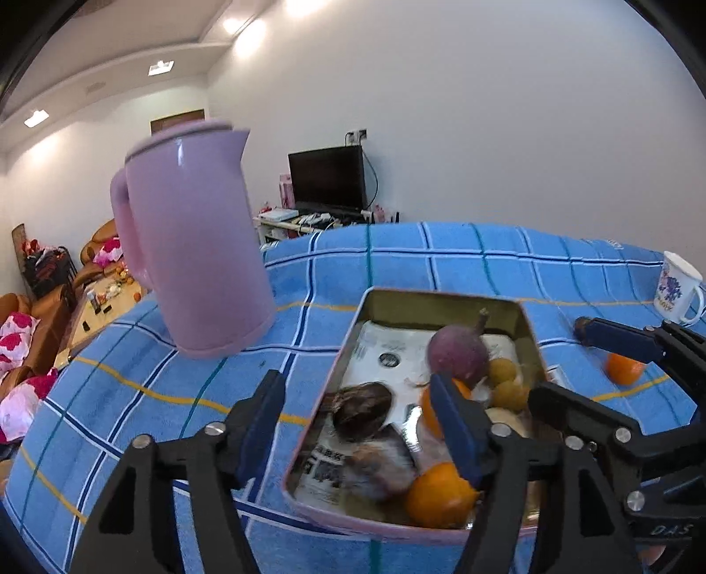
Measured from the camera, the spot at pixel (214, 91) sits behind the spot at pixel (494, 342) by two hundred thirty-nine centimetres.
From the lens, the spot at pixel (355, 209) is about one hundred seventy-five centimetres away.
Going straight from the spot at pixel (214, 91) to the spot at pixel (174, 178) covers four hundred thirty-three centimetres.
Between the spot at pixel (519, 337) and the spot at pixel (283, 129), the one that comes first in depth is the spot at pixel (519, 337).
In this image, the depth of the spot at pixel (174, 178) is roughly seventeen centimetres.
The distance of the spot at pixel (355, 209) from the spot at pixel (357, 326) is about one hundred sixty-six centimetres.
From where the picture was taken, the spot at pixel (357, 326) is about twenty-three centimetres away.
